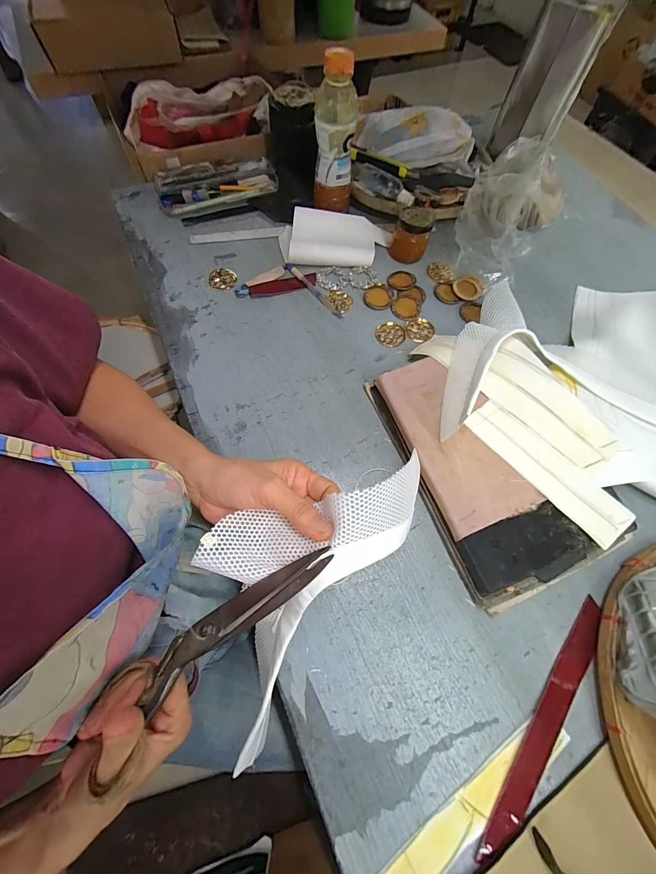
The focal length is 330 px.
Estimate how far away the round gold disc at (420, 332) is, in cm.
52.0
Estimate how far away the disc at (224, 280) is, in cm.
54.4
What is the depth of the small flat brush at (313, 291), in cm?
53.8
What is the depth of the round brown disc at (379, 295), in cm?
53.9
